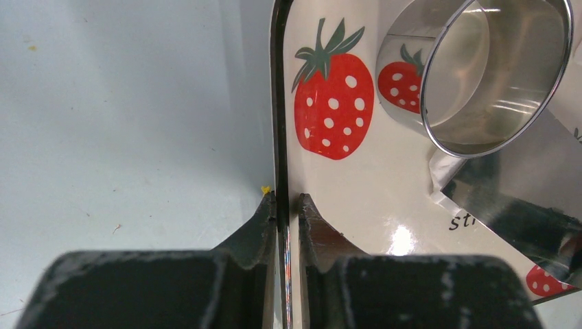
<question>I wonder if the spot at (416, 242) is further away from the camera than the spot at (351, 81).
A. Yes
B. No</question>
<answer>A</answer>
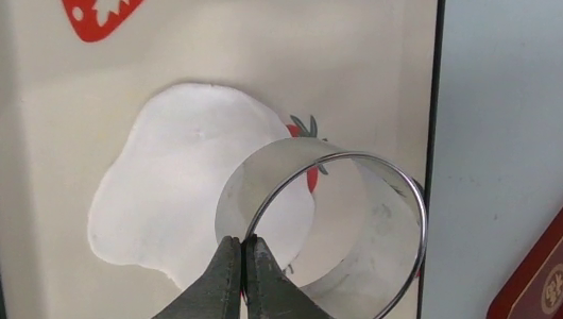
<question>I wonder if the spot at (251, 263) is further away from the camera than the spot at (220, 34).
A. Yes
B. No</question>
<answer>B</answer>
